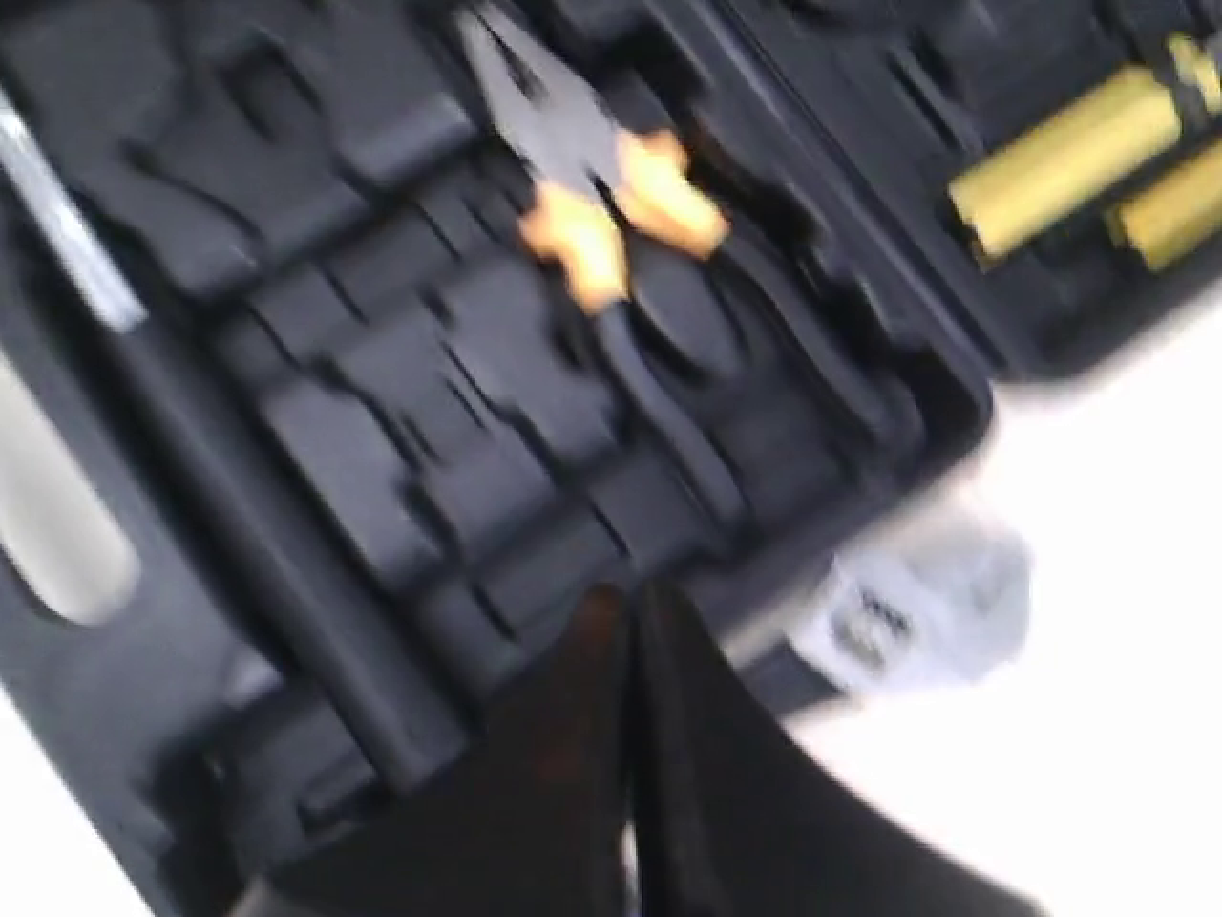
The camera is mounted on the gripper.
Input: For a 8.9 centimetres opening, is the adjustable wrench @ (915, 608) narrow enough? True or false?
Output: true
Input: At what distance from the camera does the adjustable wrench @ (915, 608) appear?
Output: That's 23.1 centimetres.
